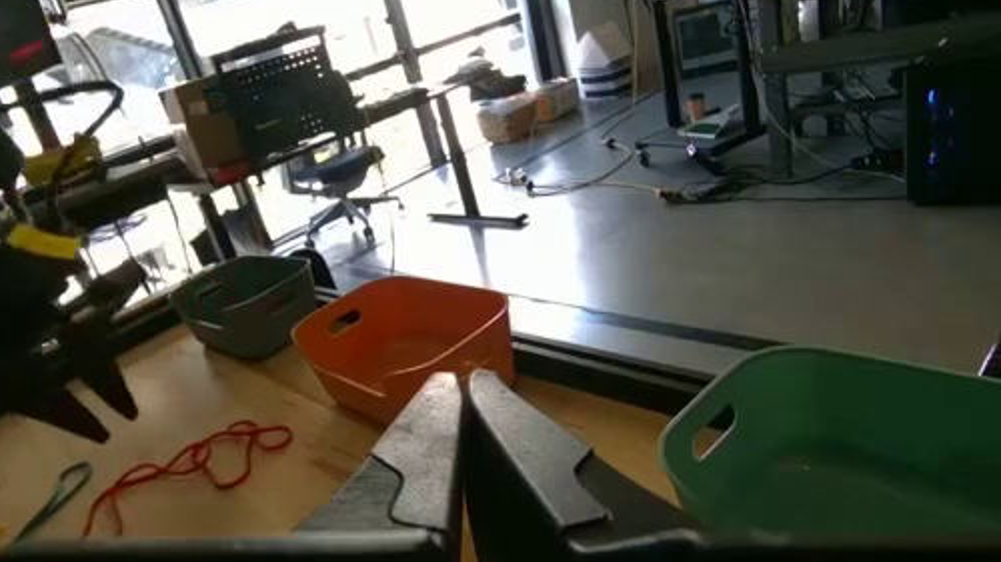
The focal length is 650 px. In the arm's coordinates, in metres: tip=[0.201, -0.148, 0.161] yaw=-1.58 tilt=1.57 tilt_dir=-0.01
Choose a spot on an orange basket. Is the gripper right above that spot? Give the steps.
Orange basket: at (405, 329)
Spot straight below the gripper: below the picture
Error right in the picture ~ -0.054 m
Error up in the picture ~ 0.378 m
Picture right, in the arm's axes = (cos(yaw), sin(yaw)) = (cos(-1.58), sin(-1.58)) = (-0.009, -1.000)
Picture up, in the arm's axes = (-sin(yaw), cos(yaw)) = (1.000, -0.009)
Move = error right * picture right + error up * picture up = -0.054 * (-0.009, -1.000) + 0.378 * (1.000, -0.009) = (0.378, 0.051) m
Target = tip + move = (0.201, -0.148) + (0.378, 0.051) = (0.579, -0.097) m
Distance to move = sqrt(0.378**2 + 0.051**2) = 0.381 m
Lined up (within 0.02 m)? 0.381 >= 0.02, so no
